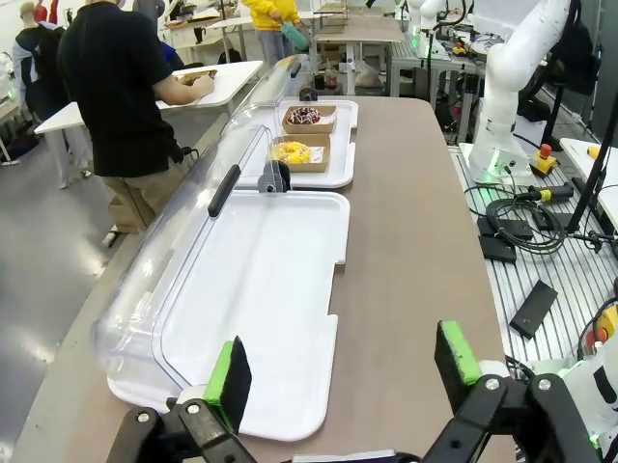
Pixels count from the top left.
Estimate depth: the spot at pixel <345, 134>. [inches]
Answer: 34.7 inches.
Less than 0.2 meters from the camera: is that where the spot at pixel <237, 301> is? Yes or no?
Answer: No.
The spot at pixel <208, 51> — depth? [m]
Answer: 3.819 meters.
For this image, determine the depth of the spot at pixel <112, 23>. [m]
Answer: 0.752 meters.
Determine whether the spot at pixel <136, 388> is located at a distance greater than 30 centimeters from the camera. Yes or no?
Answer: Yes.
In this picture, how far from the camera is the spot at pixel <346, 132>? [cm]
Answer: 89.2 centimeters.
